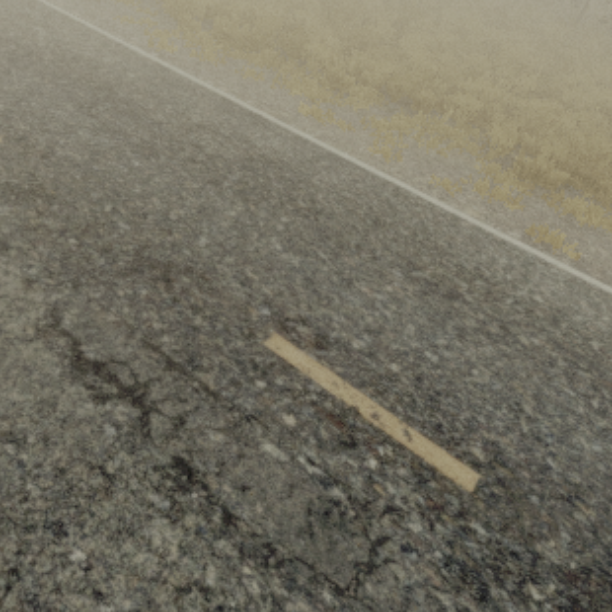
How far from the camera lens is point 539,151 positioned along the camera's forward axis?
10.2 metres

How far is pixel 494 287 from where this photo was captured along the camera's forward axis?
6.47m

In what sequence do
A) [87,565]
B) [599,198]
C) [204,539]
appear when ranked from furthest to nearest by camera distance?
[599,198], [204,539], [87,565]

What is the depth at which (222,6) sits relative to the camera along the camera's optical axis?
11.2 metres

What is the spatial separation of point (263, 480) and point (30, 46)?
274 inches

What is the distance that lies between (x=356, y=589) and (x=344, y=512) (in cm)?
42

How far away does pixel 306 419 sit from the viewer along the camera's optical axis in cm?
447

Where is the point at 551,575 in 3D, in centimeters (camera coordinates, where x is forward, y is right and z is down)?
(420, 134, 146)

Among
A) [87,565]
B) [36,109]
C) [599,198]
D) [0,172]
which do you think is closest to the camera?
[87,565]

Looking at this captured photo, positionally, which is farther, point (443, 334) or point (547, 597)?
point (443, 334)

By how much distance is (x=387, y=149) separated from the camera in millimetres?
8647

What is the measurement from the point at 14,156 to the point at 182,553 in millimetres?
4089

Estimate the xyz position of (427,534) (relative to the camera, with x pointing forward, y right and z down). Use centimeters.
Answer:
(413, 66, 126)

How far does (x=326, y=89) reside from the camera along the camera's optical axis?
10.1 m

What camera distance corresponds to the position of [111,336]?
4467mm

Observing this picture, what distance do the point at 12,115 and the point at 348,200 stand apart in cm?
383

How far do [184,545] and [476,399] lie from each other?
8.19 feet

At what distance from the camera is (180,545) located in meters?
3.60

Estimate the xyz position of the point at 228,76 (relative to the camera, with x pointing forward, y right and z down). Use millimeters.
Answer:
(9521, -1231, -3663)

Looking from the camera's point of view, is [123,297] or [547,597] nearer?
[547,597]

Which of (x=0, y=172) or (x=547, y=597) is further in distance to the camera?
(x=0, y=172)

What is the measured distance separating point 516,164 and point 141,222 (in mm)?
5865

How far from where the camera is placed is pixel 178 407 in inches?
166
